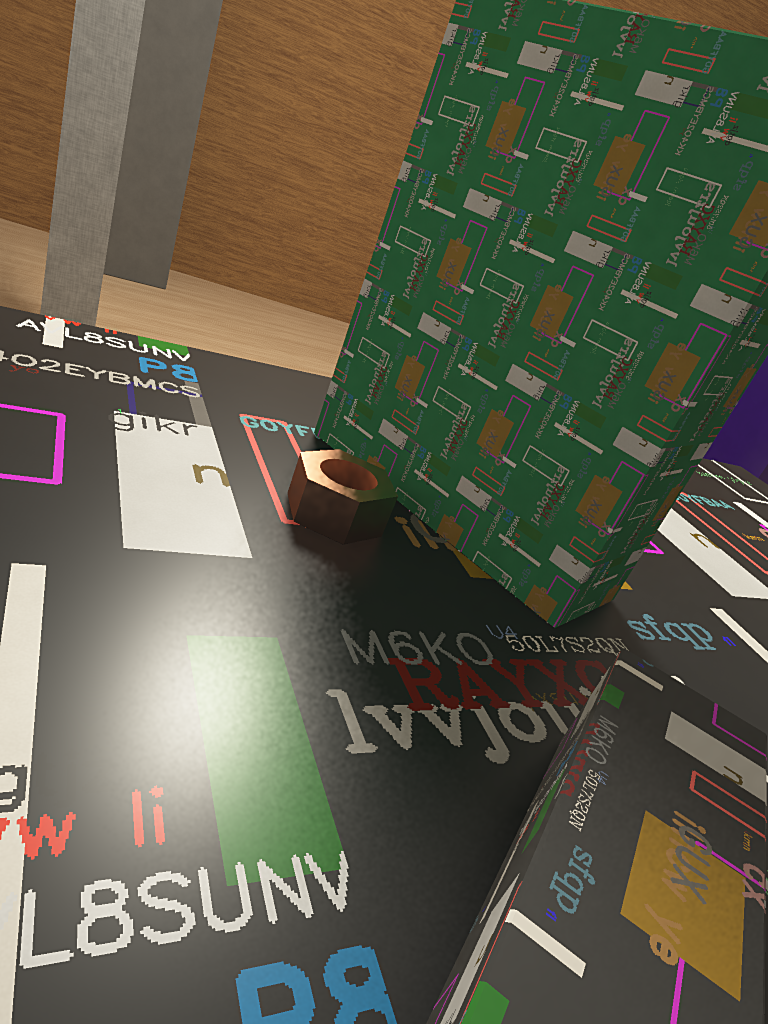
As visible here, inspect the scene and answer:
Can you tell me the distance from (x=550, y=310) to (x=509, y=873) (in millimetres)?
193

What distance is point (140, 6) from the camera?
4.752ft

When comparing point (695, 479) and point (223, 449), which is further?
point (695, 479)

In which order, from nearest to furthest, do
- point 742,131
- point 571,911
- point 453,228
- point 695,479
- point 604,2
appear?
point 571,911
point 742,131
point 453,228
point 695,479
point 604,2

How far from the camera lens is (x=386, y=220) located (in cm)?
30.5

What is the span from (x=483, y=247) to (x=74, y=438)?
0.179 metres

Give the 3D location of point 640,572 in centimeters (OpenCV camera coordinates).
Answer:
(13.1, 3.1, 34.8)

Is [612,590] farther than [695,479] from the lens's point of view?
No

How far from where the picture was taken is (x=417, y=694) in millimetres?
210

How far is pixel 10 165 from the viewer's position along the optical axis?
2625 mm

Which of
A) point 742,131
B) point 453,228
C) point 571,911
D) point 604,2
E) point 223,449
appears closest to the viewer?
point 571,911

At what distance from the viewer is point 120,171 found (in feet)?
7.821

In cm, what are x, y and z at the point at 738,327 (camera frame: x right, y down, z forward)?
(11.3, -5.9, 21.7)

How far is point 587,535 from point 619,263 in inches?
3.83

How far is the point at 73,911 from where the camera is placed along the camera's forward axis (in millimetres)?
126

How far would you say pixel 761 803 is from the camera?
158 mm

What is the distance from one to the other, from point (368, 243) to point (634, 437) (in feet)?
9.968

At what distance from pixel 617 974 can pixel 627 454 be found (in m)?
0.171

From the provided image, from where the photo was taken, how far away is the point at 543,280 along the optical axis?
10.09 inches

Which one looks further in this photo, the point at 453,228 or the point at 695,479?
the point at 695,479

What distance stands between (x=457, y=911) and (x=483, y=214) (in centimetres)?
24.0

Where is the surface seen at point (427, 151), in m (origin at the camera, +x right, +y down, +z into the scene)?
(0.018, -0.151, 0.285)

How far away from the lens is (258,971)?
128 mm
